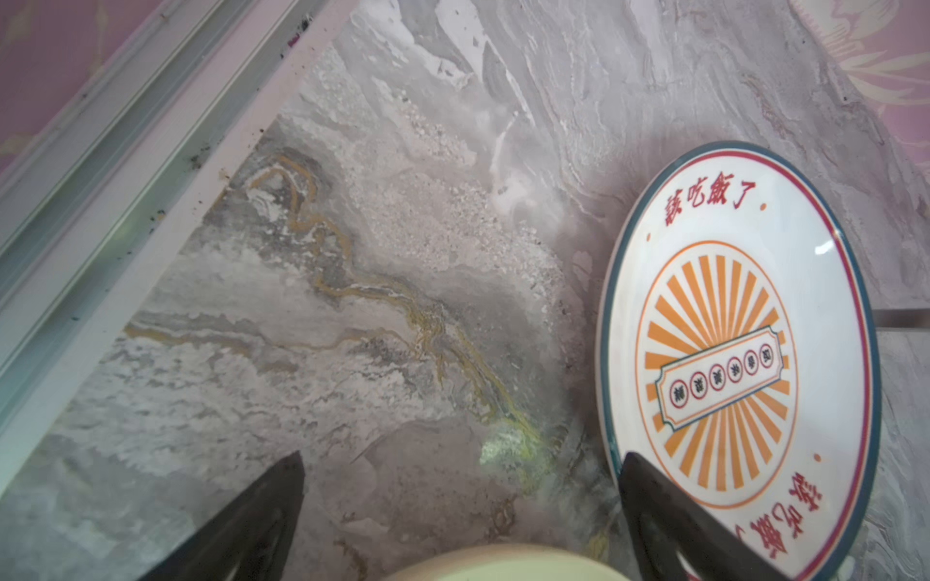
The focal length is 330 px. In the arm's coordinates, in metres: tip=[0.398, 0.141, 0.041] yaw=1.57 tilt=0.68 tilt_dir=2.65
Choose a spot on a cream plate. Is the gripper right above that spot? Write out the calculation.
Cream plate: pixel (737, 349)
Where the gripper would land: (436, 440)
Gap right in the image ≈ 0.164 m
Gap up in the image ≈ 0.027 m
Image right, in the arm's axes = (cos(yaw), sin(yaw)) = (cos(1.57), sin(1.57)) = (0.001, 1.000)
Image up, in the arm's axes = (-sin(yaw), cos(yaw)) = (-1.000, 0.001)
Move = gap right × image right + gap up × image up = 0.164 × (0.001, 1.000) + 0.027 × (-1.000, 0.001) = (-0.027, 0.164) m
Target = tip + move = (0.398, 0.141) + (-0.027, 0.164) = (0.371, 0.305) m
Length of the move = √((-0.027)² + 0.164²) = 0.166 m
Lined up (within 0.02 m)? 0.166 ≥ 0.02, so no
